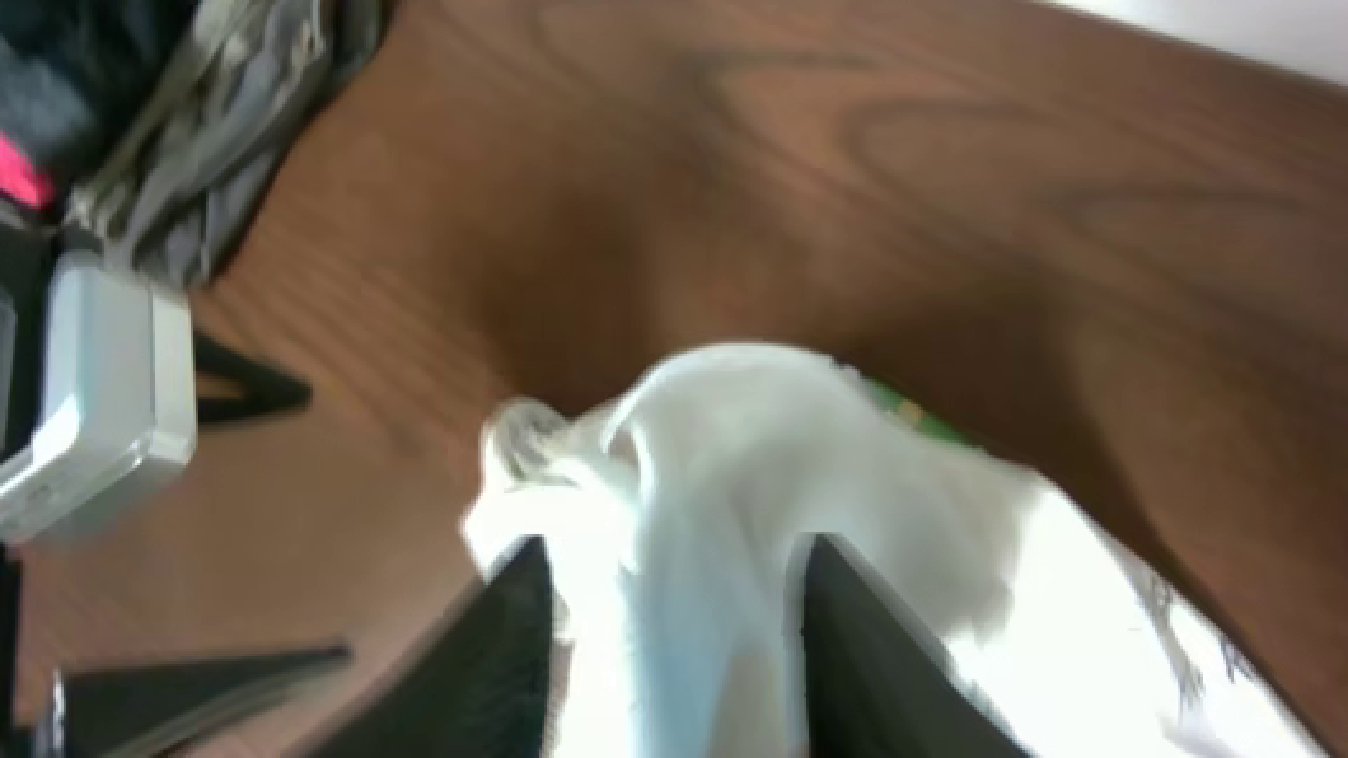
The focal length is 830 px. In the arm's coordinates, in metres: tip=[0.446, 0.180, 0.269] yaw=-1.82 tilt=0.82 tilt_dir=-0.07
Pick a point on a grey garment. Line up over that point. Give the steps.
Grey garment: pixel (209, 176)
Going straight down, the gripper lands at: (801, 615)
Offset right in the image ≈ -0.303 m
Offset up in the image ≈ 0.217 m
Image right, in the arm's axes = (cos(yaw), sin(yaw)) = (cos(-1.82), sin(-1.82)) = (-0.247, -0.969)
Image up, in the arm's axes = (-sin(yaw), cos(yaw)) = (0.969, -0.247)
Move = offset right × image right + offset up × image up = -0.303 × (-0.247, -0.969) + 0.217 × (0.969, -0.247) = (0.285, 0.240) m
New position = tip + move = (0.446, 0.180) + (0.285, 0.240) = (0.731, 0.420) m
Distance to move = √(0.285² + 0.240²) = 0.373 m
Lined up already (within 0.02 m)? 0.373 ≥ 0.02, so no
